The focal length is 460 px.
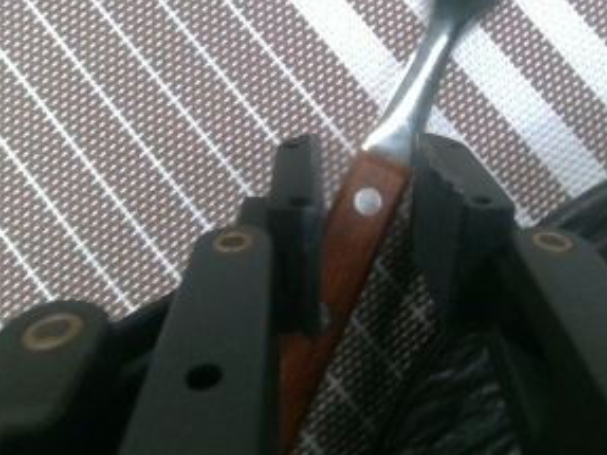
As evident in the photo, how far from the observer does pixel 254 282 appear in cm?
6.6

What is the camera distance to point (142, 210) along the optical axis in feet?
0.364

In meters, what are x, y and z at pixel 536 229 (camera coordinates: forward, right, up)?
(0.074, 0.039, 0.000)

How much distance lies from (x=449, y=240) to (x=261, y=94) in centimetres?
6.1

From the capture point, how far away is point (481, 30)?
0.111m

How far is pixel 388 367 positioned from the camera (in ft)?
0.348

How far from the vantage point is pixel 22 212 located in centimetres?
11.2

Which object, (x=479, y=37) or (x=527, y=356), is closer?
(x=527, y=356)

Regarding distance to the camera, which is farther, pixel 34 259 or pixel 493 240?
pixel 34 259

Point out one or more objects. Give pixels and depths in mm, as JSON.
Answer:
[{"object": "striped placemat", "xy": [79, 144], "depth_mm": 113}, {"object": "metal utensil", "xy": [371, 212], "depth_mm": 91}]

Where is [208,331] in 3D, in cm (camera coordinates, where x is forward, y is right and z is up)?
(5.7, -1.1, -1.3)

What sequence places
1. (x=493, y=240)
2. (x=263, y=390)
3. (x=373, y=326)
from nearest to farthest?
(x=263, y=390) → (x=493, y=240) → (x=373, y=326)

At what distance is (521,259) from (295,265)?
1.41 inches

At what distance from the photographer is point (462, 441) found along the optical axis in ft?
0.285

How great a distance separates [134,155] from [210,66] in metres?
0.028

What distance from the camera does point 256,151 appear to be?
0.111 m

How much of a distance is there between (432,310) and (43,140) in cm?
10.1

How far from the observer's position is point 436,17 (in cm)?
11.2
